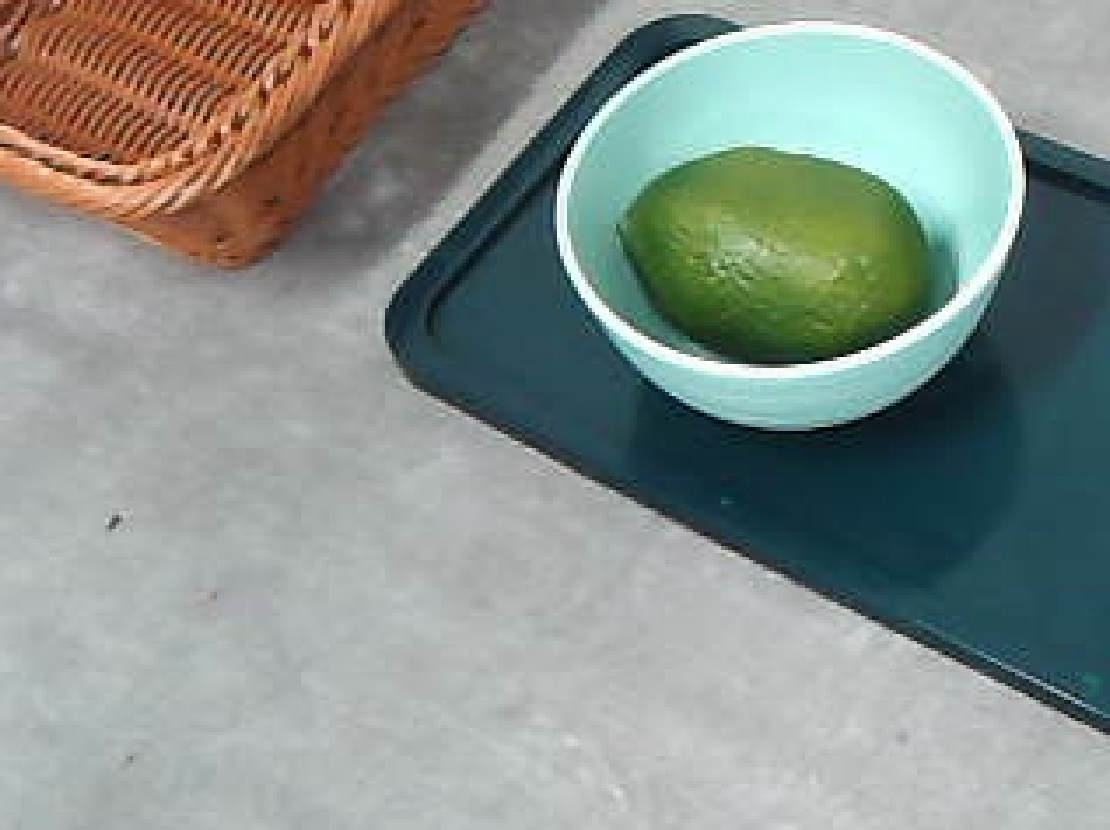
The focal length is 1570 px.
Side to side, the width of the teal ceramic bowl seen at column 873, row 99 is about 11.7 centimeters.
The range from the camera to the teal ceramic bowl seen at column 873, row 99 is 43.5 centimeters.
